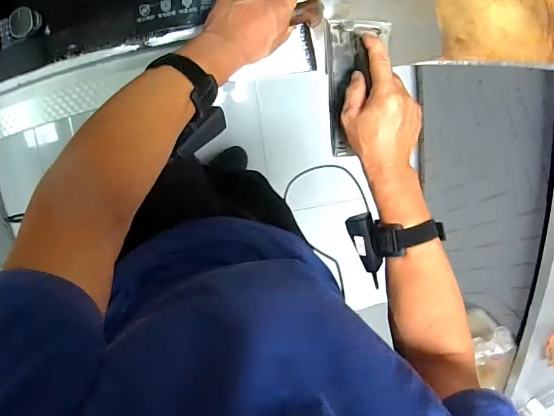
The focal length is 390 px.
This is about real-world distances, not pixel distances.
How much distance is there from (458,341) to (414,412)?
0.163 metres

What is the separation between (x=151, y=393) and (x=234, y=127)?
48.04 inches

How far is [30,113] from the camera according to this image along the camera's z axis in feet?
1.487

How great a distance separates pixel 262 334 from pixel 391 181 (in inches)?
9.47

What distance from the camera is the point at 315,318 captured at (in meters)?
0.294

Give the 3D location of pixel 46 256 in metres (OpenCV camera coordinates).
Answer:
(-0.130, 0.025, 0.193)

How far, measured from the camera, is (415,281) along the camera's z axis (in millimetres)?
394

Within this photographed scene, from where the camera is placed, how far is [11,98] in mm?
435

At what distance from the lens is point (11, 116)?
44.6 centimetres

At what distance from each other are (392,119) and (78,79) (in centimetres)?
39.6

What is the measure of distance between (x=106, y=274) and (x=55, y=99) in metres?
0.345

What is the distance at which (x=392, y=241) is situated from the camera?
0.416m

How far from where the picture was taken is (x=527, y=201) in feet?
2.924

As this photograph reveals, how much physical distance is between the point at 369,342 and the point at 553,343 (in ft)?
3.277

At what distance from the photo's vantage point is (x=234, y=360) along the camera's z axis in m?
0.234

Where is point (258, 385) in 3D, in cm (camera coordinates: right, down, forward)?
(-1.2, 10.6, 21.9)

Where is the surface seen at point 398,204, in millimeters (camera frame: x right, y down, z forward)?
(132, -5, 415)

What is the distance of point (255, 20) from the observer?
396 millimetres
